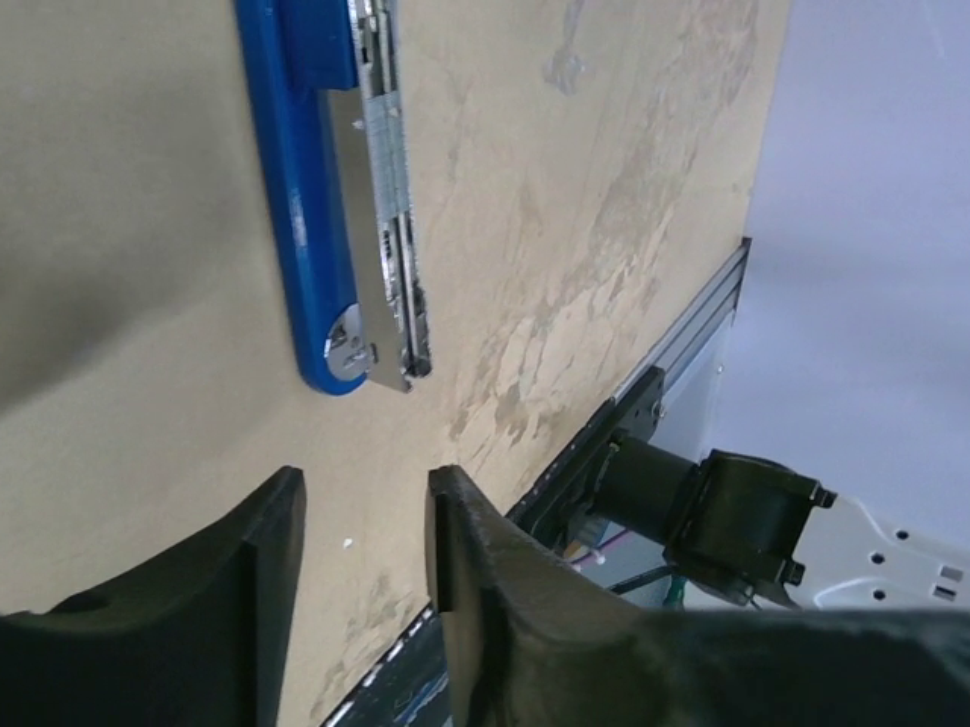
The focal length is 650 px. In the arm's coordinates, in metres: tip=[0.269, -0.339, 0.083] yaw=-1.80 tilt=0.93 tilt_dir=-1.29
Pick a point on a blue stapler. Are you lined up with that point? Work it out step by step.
Blue stapler: pixel (316, 41)
Spot straight below the gripper: (192, 386)
Error right in the picture ≈ 0.029 m
Error up in the picture ≈ 0.091 m
Picture right, in the arm's axes = (cos(yaw), sin(yaw)) = (cos(-1.80), sin(-1.80)) = (-0.227, -0.974)
Picture up, in the arm's axes = (-sin(yaw), cos(yaw)) = (0.974, -0.227)
Move = error right × picture right + error up × picture up = 0.029 × (-0.227, -0.974) + 0.091 × (0.974, -0.227) = (0.082, -0.049) m
New position = tip + move = (0.269, -0.339) + (0.082, -0.049) = (0.351, -0.388) m
Distance to move = √(0.082² + (-0.049)²) = 0.096 m
Lined up (within 0.02 m)? 0.096 ≥ 0.02, so no
